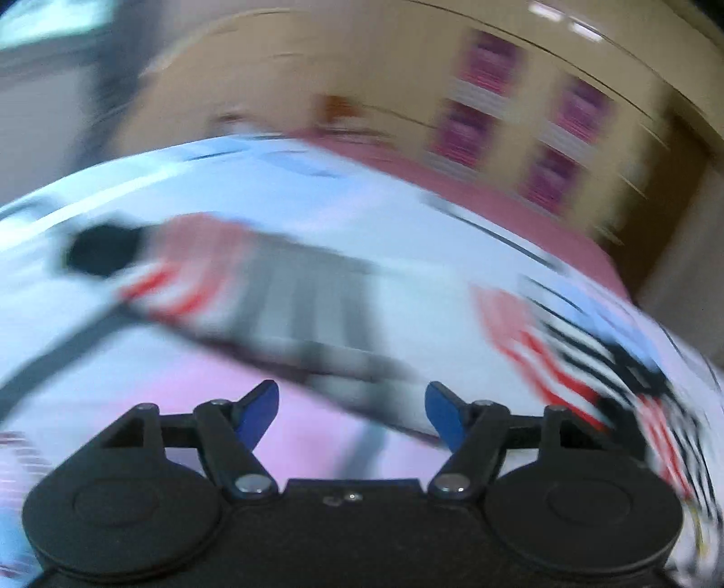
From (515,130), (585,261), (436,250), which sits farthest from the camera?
(515,130)

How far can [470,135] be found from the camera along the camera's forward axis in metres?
2.219

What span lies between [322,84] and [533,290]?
1664 millimetres

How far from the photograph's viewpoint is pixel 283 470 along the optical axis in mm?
149

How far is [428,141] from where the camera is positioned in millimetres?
2354

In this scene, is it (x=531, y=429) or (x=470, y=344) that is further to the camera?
(x=470, y=344)

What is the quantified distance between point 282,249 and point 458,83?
252.8 centimetres

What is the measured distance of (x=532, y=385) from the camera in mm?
258

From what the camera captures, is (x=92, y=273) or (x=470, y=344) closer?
(x=92, y=273)

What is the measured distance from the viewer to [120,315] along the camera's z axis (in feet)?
0.583

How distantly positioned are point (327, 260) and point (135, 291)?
16.6 centimetres

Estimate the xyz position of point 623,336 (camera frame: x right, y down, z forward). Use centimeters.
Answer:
(42.5, 3.9, 41.7)

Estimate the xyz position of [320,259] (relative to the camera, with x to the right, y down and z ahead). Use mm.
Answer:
(-34, -46, 294)

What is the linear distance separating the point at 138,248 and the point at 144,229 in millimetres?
28

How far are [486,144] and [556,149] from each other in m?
0.574

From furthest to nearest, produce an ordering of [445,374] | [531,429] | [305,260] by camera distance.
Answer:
[305,260] > [445,374] > [531,429]

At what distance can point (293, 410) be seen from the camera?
0.178m

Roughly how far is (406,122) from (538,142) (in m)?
1.043

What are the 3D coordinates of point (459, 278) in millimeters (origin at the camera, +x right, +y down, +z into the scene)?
(111, -36, 358)

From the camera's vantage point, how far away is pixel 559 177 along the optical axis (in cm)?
214.7

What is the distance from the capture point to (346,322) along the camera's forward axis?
0.244 m

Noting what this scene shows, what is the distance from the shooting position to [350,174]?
51.4 cm

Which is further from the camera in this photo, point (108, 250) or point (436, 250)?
point (436, 250)
